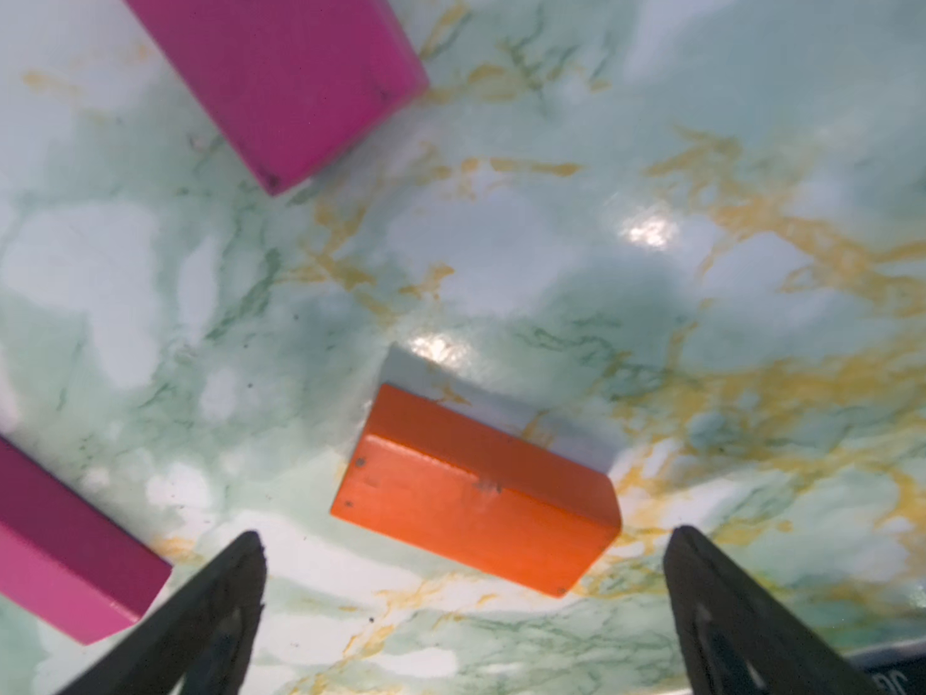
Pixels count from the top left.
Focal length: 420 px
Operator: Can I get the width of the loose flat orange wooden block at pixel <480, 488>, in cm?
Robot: Around 3.1 centimeters, I'd say.
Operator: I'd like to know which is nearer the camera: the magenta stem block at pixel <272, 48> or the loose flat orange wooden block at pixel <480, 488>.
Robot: Going with the magenta stem block.
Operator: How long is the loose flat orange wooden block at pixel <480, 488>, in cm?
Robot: Probably 6.0 centimeters.
